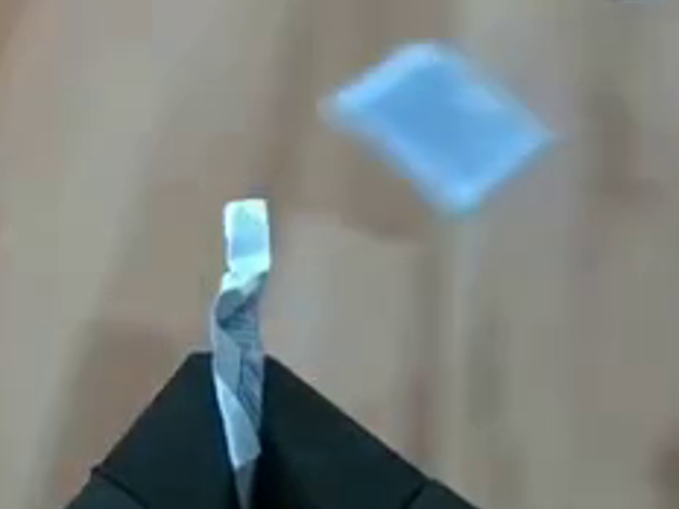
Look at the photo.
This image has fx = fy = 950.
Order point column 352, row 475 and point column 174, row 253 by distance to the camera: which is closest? Point column 352, row 475.
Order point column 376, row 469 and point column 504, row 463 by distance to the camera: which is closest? Point column 376, row 469.
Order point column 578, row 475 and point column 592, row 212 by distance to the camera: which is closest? Point column 578, row 475.
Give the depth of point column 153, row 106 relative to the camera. 26.4 cm.
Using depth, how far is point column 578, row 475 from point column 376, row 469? 17.4 cm.
